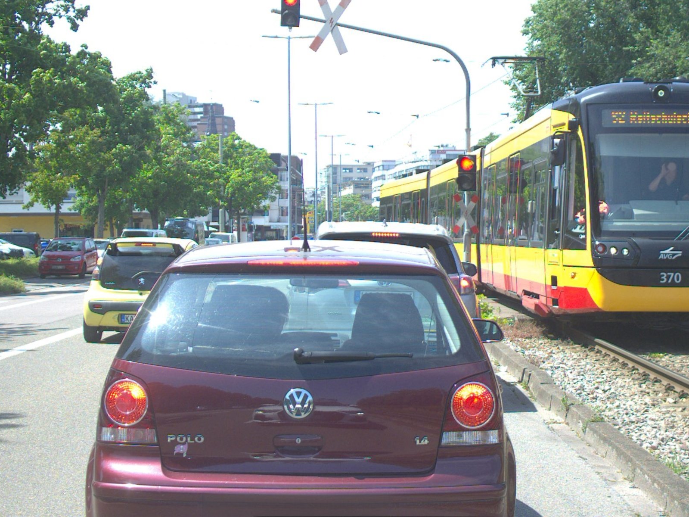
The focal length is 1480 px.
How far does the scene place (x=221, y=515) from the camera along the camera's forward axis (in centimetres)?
509

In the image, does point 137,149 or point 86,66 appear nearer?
point 86,66

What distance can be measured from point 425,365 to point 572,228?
15.7m

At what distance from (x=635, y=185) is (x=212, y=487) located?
17215 mm

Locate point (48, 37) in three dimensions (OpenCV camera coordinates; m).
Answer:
(-10.55, -7.82, 52.71)

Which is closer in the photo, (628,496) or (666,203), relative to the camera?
(628,496)

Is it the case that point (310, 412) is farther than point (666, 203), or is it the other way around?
point (666, 203)

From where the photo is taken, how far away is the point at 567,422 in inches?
484

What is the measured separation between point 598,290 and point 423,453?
14840mm

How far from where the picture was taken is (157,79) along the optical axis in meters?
72.6

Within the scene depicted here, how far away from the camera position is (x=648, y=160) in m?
19.9

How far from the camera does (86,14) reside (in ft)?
172

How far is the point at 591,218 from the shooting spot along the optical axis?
20303mm

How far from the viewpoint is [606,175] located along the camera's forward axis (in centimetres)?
2160

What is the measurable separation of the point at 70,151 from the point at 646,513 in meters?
55.9

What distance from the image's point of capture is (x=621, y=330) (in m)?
22.4

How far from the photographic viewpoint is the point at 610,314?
20.7m

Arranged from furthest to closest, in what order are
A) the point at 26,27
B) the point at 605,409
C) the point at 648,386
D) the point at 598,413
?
the point at 26,27
the point at 648,386
the point at 605,409
the point at 598,413

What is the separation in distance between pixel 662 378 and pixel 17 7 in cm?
3909

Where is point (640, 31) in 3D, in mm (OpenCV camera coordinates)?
(14323, -10898, 71076)

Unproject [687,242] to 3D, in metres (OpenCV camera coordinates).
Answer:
(4.53, -0.21, 19.40)

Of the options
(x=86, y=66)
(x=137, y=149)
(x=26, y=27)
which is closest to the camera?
(x=26, y=27)

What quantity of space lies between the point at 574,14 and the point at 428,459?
67.7m
